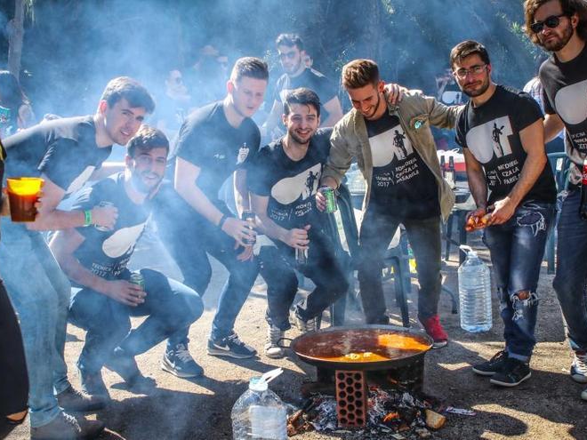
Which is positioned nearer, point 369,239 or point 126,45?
point 369,239

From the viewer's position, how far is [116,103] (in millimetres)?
3940

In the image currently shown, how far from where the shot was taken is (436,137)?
36.0ft

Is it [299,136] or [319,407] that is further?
[299,136]

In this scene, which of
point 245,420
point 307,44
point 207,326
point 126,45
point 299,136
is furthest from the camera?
point 307,44

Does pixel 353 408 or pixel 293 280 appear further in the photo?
pixel 293 280

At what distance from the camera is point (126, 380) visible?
4613 millimetres

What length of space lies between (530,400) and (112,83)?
334cm

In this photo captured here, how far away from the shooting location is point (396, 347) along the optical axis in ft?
13.4

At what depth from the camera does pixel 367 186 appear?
5239 mm

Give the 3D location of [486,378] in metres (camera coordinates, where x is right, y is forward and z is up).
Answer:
(1.36, 4.56, -1.11)

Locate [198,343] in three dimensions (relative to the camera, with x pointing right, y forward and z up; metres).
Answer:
(-0.82, 5.61, -1.07)

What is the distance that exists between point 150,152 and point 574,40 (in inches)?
109

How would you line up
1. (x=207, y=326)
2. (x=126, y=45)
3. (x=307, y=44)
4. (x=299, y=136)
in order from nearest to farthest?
(x=299, y=136)
(x=207, y=326)
(x=126, y=45)
(x=307, y=44)

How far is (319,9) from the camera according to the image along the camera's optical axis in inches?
625

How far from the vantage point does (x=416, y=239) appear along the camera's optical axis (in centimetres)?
522

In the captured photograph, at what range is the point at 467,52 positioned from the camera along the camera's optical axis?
428cm

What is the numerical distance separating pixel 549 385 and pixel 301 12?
13.1m

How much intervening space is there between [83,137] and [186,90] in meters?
6.75

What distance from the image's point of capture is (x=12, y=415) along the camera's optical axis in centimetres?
277

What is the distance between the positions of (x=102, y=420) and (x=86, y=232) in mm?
1205

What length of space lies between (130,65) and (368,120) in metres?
10.6

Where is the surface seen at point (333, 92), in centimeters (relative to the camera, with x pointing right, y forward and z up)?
(45, 744, 146)
